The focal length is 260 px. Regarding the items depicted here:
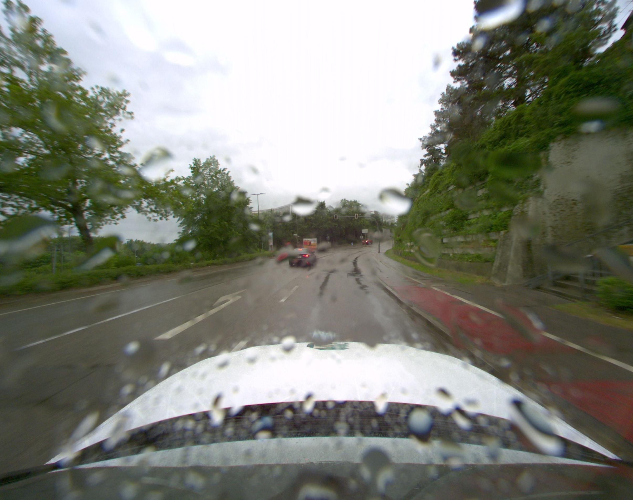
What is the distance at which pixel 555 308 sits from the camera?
506 cm

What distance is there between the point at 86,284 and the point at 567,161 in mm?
17945

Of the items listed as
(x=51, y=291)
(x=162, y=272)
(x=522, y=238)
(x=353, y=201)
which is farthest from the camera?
(x=353, y=201)

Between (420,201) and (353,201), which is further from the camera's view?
(353,201)

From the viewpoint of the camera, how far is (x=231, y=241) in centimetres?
2214

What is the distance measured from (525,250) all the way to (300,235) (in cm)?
6218

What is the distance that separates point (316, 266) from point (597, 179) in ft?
49.9

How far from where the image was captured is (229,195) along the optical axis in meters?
22.3

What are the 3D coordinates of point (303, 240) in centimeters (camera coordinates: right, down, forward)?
(-343, -245, 6895)

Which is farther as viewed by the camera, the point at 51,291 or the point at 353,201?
the point at 353,201

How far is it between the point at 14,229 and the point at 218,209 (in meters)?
12.5

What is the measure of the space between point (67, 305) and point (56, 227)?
8.85m

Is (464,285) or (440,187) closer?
(464,285)

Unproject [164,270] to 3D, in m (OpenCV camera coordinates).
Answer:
(-8.56, 1.15, 14.73)

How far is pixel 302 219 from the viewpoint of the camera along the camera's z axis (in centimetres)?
6889

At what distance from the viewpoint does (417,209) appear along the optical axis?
68.6 ft

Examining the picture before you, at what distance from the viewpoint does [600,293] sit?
4.77 metres

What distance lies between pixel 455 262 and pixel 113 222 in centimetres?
1853

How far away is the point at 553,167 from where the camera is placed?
26.7ft

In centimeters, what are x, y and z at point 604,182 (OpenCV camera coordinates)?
(899, -209, 766)

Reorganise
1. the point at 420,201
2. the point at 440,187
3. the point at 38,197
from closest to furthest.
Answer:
1. the point at 38,197
2. the point at 440,187
3. the point at 420,201

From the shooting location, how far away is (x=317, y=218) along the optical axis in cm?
6786

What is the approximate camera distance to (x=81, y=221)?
12110 mm
